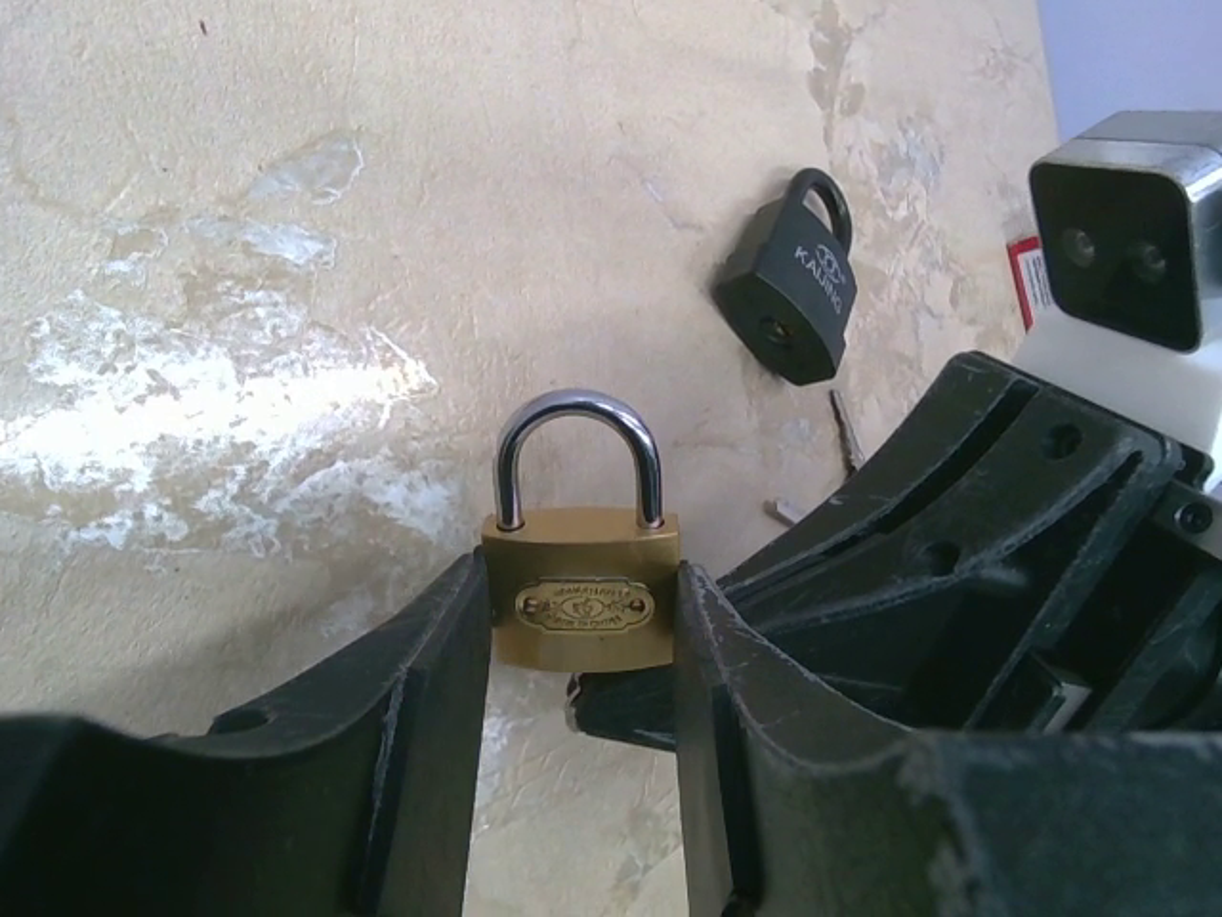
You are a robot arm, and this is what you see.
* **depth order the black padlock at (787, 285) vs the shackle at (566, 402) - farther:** black padlock
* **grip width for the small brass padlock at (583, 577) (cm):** 3.7
